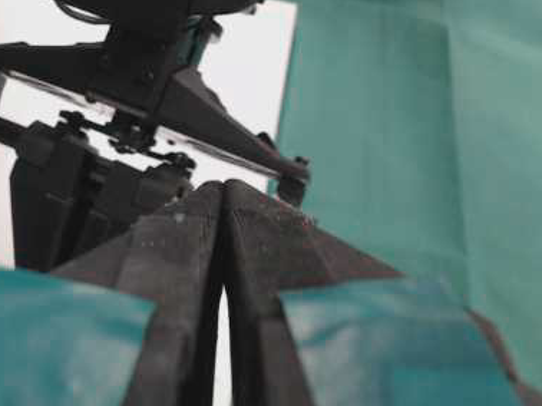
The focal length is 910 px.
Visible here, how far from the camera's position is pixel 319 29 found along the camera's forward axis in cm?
62.2

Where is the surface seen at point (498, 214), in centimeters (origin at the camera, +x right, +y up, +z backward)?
(12.1, -0.6, -49.7)

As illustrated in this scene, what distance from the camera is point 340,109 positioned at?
1.800ft

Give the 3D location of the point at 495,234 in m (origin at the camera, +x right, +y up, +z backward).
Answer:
(0.116, -0.016, -0.483)

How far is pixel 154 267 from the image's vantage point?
0.10 metres

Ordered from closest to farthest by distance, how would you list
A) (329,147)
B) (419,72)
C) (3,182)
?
(3,182) → (329,147) → (419,72)

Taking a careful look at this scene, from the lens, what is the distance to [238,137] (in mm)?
322

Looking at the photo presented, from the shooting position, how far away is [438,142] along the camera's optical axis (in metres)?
0.54

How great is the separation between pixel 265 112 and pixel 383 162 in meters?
0.07

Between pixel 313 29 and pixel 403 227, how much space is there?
0.20m

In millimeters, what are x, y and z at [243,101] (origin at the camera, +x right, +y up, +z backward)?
(-16, 60, -535)

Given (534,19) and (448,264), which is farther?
(534,19)

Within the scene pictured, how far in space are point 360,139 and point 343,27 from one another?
13.2 cm

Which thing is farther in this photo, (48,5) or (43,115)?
(48,5)

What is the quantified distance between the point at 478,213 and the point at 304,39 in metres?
0.18

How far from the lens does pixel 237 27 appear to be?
602 millimetres

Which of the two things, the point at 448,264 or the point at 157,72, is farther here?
the point at 448,264

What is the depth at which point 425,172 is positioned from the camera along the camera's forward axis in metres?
0.52

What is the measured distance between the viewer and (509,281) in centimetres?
45.8

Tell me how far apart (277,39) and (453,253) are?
0.681 feet

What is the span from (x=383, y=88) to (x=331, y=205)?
0.426ft

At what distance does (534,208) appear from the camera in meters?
0.51

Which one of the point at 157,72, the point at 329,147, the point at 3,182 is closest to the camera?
the point at 157,72
